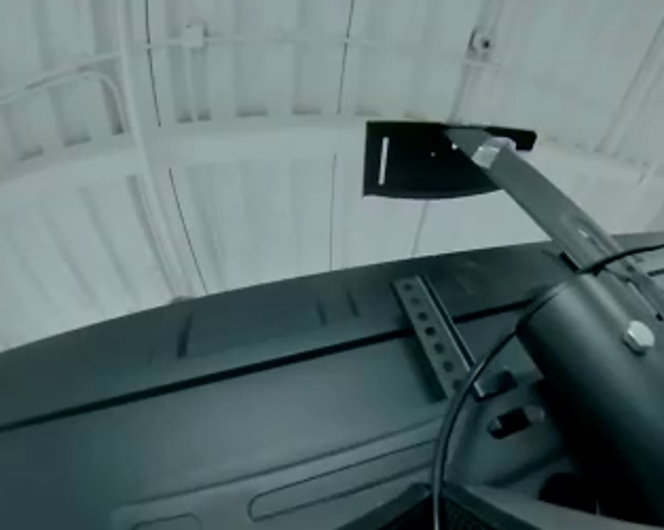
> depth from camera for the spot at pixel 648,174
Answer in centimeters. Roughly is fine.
178 centimeters
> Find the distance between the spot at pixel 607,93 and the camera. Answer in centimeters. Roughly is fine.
147 centimeters
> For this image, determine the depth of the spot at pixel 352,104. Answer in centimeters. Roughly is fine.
143 centimeters
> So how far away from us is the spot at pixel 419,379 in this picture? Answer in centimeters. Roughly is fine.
22 centimeters
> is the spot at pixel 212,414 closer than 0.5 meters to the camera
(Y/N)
Y
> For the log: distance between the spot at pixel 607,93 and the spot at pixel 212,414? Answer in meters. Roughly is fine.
2.48 meters
